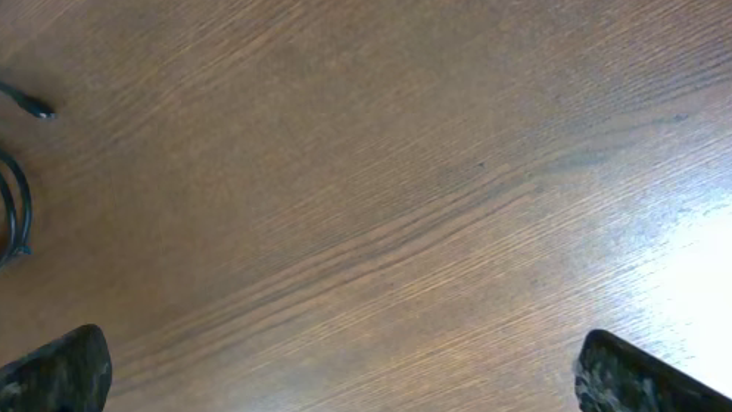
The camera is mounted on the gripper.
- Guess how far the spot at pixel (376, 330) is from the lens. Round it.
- 35 cm
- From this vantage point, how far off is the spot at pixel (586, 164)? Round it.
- 32 cm
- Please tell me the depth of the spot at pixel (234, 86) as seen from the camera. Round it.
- 33 cm
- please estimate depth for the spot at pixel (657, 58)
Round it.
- 30 cm
